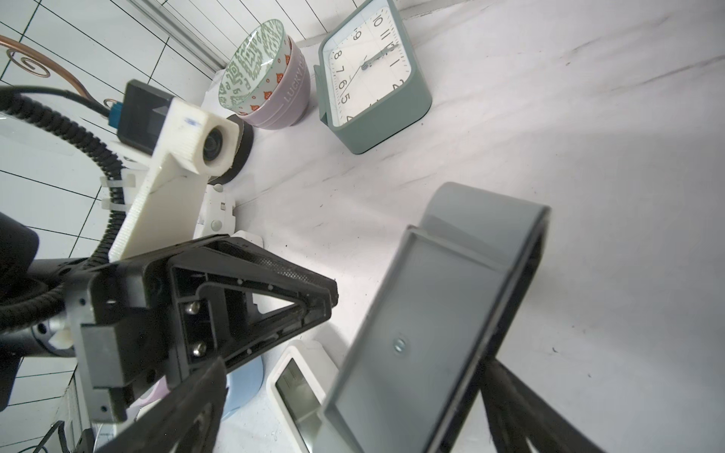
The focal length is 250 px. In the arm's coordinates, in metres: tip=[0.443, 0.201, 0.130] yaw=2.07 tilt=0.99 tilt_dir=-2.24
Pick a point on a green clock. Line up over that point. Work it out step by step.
Green clock: at (374, 95)
Spot straight below the gripper: (435, 360)
Gap right in the image ≈ -0.020 m
Gap up in the image ≈ 0.216 m
Image right, in the arm's axes = (cos(yaw), sin(yaw)) = (cos(2.07), sin(2.07)) = (-0.479, 0.878)
Image up, in the arm's axes = (-sin(yaw), cos(yaw)) = (-0.878, -0.479)
Move = gap right · image right + gap up · image up = -0.020 · (-0.479, 0.878) + 0.216 · (-0.878, -0.479) = (-0.180, -0.121) m
Target = tip + move = (0.443, 0.201) + (-0.180, -0.121) = (0.263, 0.080) m
Length of the move = √((-0.180)² + (-0.121)²) = 0.217 m
Lined up before the move (within 0.02 m)? 0.217 ≥ 0.02, so no
